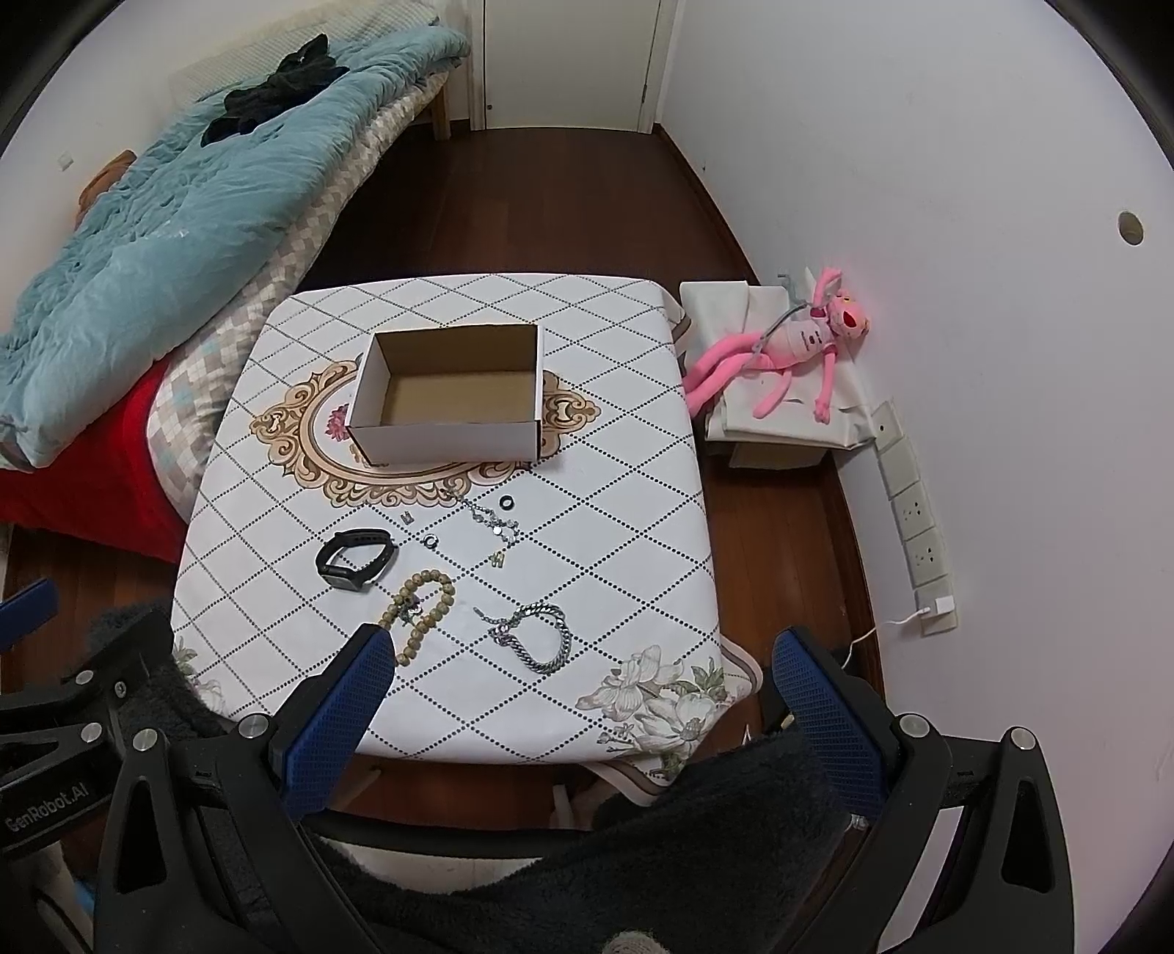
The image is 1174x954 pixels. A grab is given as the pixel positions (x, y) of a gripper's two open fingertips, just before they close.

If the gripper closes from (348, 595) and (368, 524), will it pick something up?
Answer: Yes

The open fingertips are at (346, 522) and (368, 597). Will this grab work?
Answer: Yes

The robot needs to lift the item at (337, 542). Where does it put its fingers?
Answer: [[342, 599], [365, 520]]

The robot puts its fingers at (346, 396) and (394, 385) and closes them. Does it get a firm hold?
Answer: Yes

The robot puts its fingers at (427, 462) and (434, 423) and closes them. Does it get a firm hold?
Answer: Yes

